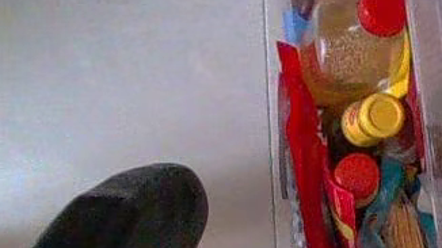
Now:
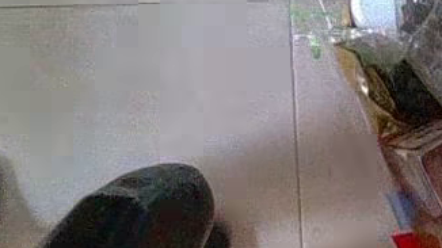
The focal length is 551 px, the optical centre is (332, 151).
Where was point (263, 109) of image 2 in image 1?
[235, 7]
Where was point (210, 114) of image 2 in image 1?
[183, 10]
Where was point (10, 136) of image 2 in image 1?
out of view
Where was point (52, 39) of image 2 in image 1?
out of view
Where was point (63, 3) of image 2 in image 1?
out of view
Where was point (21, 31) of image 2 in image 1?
out of view
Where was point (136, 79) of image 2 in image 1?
out of view
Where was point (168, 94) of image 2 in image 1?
out of view
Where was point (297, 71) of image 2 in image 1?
out of view
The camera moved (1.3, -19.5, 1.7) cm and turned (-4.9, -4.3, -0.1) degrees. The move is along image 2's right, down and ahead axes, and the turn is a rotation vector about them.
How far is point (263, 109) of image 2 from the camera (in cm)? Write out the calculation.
Same point in image 1: (235, 7)
Lens distortion: small
Without the rotation = (235, 7) rotated by (4.9, 4.3, 0.1) degrees = (275, -43)
Disparity in y = -43 - 109 = -152 px
Pixels from centre = -43 - 151 = -194 px
Depth = (focal length * move down - pixels from centre * move ahead) / disparity = (551 * (-19.5) - (-194) * 1.7) / (-152) = (-10744.5 - (-329.8)) / (-152) = -10414.7 / (-152) = 68.5 cm
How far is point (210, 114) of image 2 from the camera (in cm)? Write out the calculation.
Same point in image 1: (183, 10)
Lens distortion: small
Without the rotation = (183, 10) rotated by (4.9, 4.3, 0.1) degrees = (224, -39)
Disparity in y = -39 - 114 = -153 px
Pixels from centre = -39 - 151 = -190 px
Depth = (focal length * move down - pixels from centre * move ahead) / disparity = (551 * (-19.5) - (-190) * 1.7) / (-153) = (-10744.5 - (-323)) / (-153) = -10421.5 / (-153) = 68.1 cm
